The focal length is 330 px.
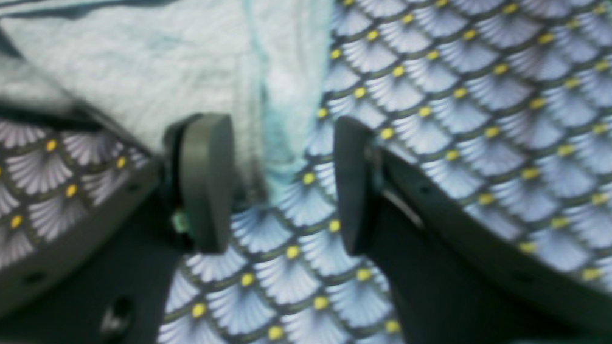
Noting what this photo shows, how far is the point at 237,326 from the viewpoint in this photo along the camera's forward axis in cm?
16.3

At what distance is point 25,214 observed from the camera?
0.504ft

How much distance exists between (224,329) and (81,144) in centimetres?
11.8

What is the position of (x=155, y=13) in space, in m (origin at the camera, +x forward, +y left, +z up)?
(0.184, 0.087, 0.092)

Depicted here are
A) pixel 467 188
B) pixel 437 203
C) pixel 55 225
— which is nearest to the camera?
pixel 437 203

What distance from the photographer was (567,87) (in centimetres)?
20.9

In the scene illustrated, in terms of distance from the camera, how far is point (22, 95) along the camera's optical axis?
16.1 centimetres

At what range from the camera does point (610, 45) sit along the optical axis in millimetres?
218

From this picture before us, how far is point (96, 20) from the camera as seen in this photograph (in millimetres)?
176

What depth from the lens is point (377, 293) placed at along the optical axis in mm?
177

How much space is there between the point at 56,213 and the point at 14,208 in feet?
0.068

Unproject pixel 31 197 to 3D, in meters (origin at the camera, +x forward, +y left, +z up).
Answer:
(0.156, 0.136, -0.013)

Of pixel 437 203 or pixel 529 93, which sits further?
pixel 529 93

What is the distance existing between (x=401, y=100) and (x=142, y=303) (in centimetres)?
17.3

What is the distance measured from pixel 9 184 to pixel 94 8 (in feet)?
0.345

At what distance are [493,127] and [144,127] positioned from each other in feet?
0.642

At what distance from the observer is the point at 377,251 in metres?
0.093

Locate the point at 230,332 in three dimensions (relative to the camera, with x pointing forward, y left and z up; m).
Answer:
(0.162, 0.037, -0.078)

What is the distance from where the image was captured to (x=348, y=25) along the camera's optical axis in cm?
20.6

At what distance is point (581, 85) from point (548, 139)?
0.140 feet

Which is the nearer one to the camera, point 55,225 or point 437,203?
point 437,203

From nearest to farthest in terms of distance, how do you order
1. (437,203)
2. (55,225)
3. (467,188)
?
(437,203), (55,225), (467,188)
